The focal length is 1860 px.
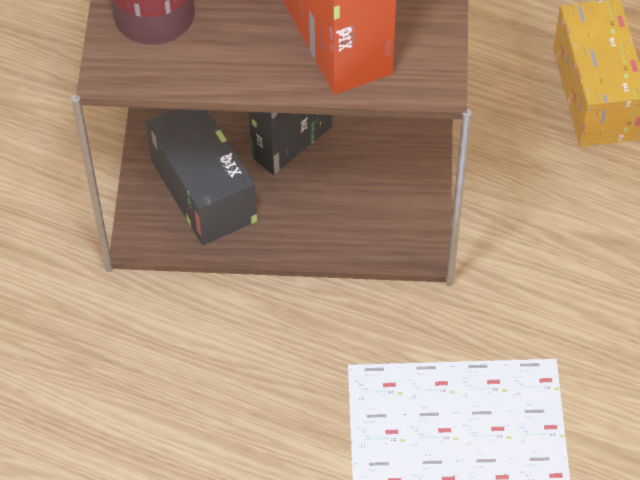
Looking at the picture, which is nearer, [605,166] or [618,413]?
[618,413]

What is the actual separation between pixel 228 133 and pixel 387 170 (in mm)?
178

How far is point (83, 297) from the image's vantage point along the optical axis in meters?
1.912

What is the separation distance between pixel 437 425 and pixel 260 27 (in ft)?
1.413

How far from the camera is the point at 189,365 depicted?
186.9 cm

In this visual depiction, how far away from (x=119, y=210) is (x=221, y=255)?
0.123 meters

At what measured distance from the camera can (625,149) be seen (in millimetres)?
2007

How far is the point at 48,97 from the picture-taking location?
80.68 inches

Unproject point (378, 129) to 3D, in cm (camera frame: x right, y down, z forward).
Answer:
(6.3, -12.0, 201.0)

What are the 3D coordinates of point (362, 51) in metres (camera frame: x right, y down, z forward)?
(0.038, -0.167, 1.643)

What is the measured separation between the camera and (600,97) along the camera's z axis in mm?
1947

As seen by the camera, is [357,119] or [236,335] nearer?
[236,335]

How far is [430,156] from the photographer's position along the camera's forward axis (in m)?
1.991

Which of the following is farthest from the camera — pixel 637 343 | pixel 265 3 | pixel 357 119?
pixel 357 119

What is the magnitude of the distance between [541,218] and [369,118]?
0.219m

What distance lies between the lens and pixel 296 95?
1680 mm

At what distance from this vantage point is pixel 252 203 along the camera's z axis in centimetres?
191.5

